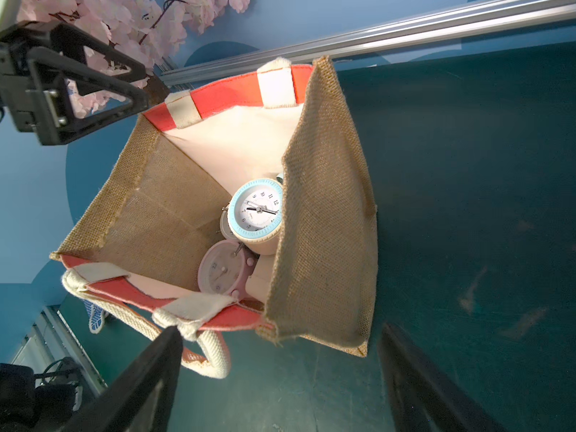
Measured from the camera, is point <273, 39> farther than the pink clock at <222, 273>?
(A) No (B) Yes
(B)
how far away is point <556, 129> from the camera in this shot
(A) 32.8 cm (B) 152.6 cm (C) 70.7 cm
(A)
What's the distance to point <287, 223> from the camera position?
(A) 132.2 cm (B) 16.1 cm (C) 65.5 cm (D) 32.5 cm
(B)
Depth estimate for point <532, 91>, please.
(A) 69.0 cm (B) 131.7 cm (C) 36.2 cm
(C)
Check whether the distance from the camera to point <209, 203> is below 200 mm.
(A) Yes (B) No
(B)
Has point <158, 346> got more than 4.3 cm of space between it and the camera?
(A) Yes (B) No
(A)
